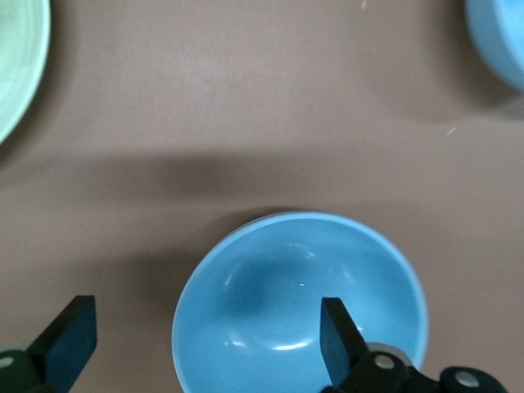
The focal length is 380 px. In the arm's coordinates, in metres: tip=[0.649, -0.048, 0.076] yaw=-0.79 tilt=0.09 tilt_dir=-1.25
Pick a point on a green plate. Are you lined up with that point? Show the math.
Green plate: pixel (5, 78)
Where the gripper would land: (208, 268)
Error right in the picture ≈ -0.113 m
Error up in the picture ≈ 0.105 m
Picture right, in the arm's axes = (cos(yaw), sin(yaw)) = (cos(-0.79), sin(-0.79)) = (0.704, -0.710)
Picture up, in the arm's axes = (-sin(yaw), cos(yaw)) = (0.710, 0.704)
Move = error right * picture right + error up * picture up = -0.113 * (0.704, -0.710) + 0.105 * (0.710, 0.704) = (-0.005, 0.154) m
New position = tip + move = (0.649, -0.048) + (-0.005, 0.154) = (0.644, 0.106) m
Length of the move = sqrt((-0.005)^2 + 0.154^2) = 0.154 m
Lined up (within 0.02 m)? 0.154 >= 0.02, so no
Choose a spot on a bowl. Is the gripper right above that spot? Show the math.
Bowl: pixel (247, 314)
Where the gripper would land: (208, 268)
Error right in the picture ≈ 0.024 m
Error up in the picture ≈ -0.043 m
Picture right, in the arm's axes = (cos(yaw), sin(yaw)) = (cos(-0.79), sin(-0.79)) = (0.704, -0.710)
Picture up, in the arm's axes = (-sin(yaw), cos(yaw)) = (0.710, 0.704)
Move = error right * picture right + error up * picture up = 0.024 * (0.704, -0.710) + (-0.043) * (0.710, 0.704) = (-0.014, -0.047) m
New position = tip + move = (0.649, -0.048) + (-0.014, -0.047) = (0.635, -0.095) m
Length of the move = sqrt((-0.014)^2 + (-0.047)^2) = 0.049 m
Lined up (within 0.02 m)? 0.049 >= 0.02, so no
